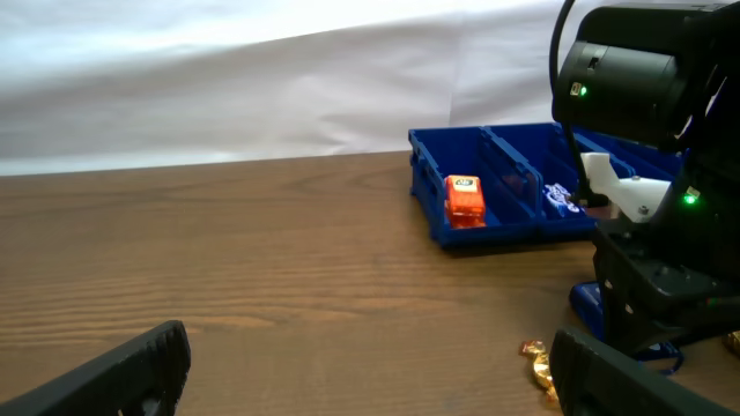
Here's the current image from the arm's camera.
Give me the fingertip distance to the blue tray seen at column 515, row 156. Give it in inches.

14.3 in

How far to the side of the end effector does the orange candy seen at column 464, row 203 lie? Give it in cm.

9.1 cm right

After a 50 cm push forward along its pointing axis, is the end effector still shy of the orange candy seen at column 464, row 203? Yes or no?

no

